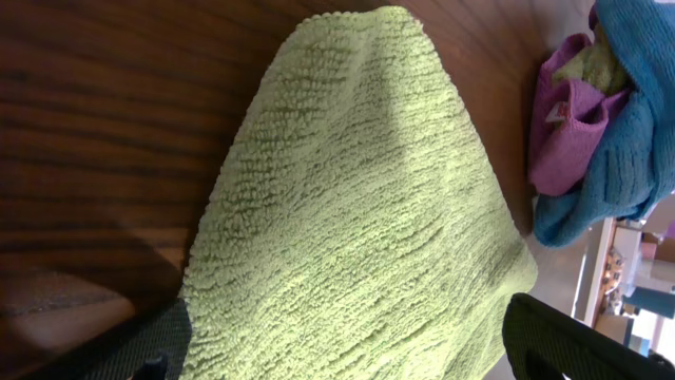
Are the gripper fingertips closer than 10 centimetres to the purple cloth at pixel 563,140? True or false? False
